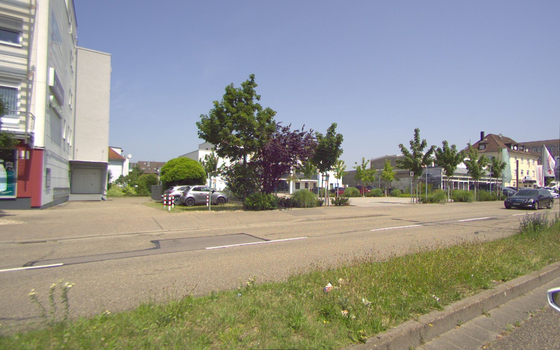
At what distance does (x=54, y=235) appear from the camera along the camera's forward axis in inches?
332

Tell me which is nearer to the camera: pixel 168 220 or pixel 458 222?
pixel 168 220

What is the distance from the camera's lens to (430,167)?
43.9 metres

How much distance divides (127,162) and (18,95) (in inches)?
1961

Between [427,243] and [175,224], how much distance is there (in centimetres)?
836

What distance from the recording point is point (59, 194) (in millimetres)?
22144

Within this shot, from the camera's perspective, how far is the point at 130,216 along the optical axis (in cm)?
1199

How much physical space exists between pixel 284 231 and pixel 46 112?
52.5 ft

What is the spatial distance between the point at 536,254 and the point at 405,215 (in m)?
9.81

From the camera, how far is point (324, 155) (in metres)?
18.3

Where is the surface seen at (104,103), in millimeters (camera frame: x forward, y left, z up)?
(29685, 18402, 7316)

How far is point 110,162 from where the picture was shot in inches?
2133

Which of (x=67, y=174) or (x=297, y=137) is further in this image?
(x=67, y=174)

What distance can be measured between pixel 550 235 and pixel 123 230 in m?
11.9

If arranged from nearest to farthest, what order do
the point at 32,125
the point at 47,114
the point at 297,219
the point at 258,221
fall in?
the point at 258,221, the point at 297,219, the point at 32,125, the point at 47,114

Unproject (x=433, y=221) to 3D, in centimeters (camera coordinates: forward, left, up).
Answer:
(1265, -669, -188)

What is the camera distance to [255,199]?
50.0 ft

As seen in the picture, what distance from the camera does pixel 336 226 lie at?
10.8 m

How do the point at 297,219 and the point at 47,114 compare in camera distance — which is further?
the point at 47,114

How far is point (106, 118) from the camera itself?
97.7 ft

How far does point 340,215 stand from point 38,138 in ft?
52.9

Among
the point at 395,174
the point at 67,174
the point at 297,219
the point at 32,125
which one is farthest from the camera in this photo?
the point at 395,174

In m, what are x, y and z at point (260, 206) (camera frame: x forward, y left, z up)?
(15.47, 1.15, -1.53)
